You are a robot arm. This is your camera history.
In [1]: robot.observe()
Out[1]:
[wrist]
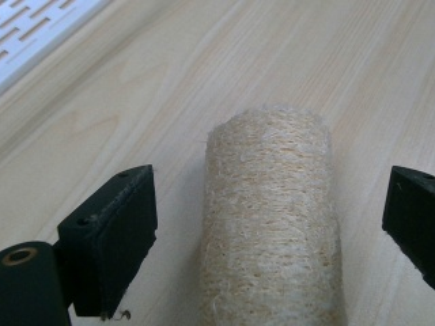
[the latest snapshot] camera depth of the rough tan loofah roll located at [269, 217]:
86 mm
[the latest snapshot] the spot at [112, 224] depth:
71 mm
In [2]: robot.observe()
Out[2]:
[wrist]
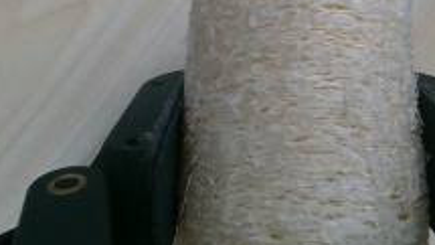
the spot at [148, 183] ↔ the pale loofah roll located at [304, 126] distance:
25 mm
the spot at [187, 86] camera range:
77 mm
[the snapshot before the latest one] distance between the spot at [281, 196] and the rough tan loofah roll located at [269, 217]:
8 mm
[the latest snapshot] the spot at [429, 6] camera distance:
147 mm
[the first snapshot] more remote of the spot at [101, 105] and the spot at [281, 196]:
the spot at [101, 105]
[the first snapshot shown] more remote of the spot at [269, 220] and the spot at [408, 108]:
the spot at [408, 108]
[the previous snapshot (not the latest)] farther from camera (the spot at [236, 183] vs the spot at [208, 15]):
the spot at [208, 15]
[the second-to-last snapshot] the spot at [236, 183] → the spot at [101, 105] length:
106 mm
